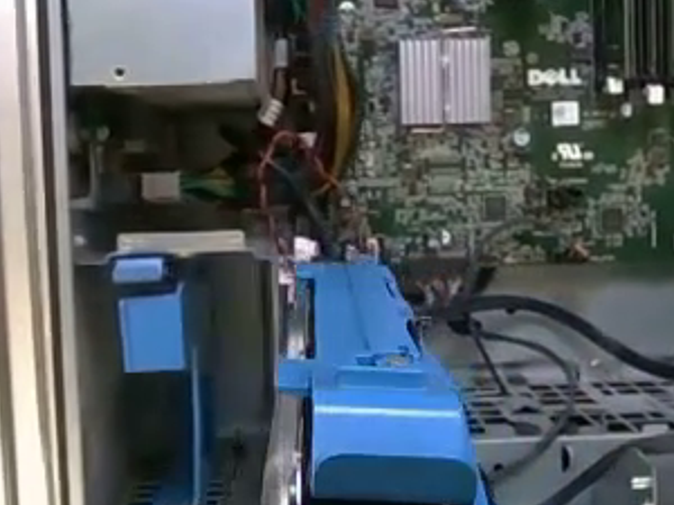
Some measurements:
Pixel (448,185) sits 449 mm from the camera.
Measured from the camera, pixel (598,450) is 373 mm away.
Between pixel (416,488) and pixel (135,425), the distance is 290 mm.
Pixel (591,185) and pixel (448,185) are 72 mm apart.
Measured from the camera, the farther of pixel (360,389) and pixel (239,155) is pixel (239,155).
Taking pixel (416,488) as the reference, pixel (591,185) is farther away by 345 mm.
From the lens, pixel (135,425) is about 377 mm away.
